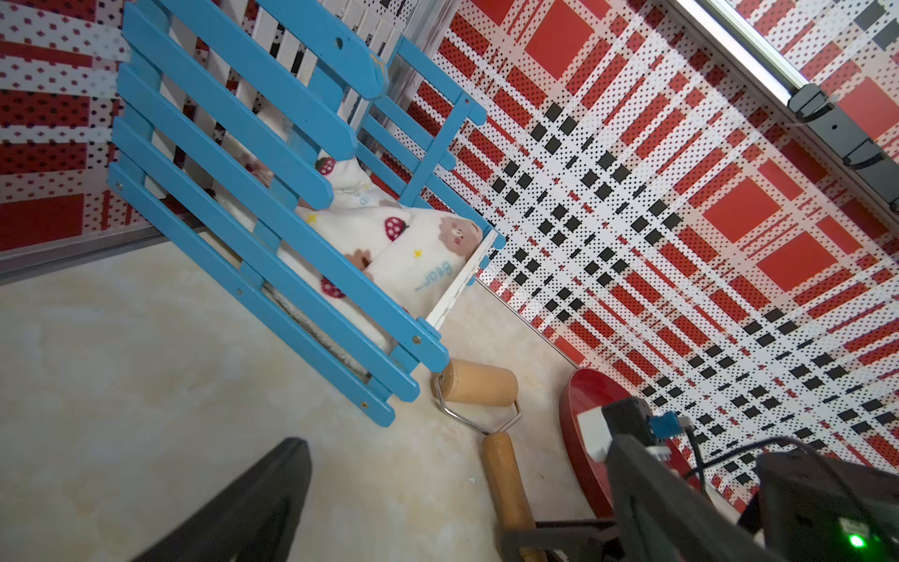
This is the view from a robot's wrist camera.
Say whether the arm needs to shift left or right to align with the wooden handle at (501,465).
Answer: right
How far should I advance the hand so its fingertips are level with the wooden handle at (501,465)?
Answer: 12.0 centimetres
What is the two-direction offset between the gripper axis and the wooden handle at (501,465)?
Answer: right: 4.2 centimetres and down: 18.2 centimetres
